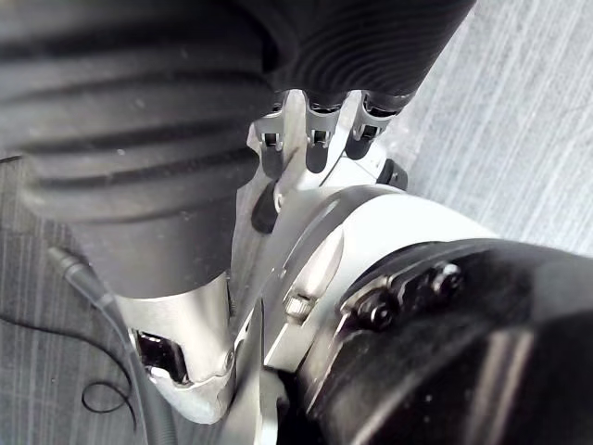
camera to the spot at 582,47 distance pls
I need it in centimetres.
The camera depth at the spot at 582,47 is 51.0 centimetres.
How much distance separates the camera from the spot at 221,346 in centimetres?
The spot at 221,346 appears at a camera distance of 8.2 centimetres.
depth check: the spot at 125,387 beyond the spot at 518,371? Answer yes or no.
yes
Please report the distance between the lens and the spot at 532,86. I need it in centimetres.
In this image, the depth of the spot at 532,86 is roughly 51.8 centimetres.
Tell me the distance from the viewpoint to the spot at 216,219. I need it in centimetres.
The depth of the spot at 216,219 is 6.0 centimetres.
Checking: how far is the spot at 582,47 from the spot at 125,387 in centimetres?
Straight-line distance, the spot at 582,47 to the spot at 125,387: 116.3 centimetres.
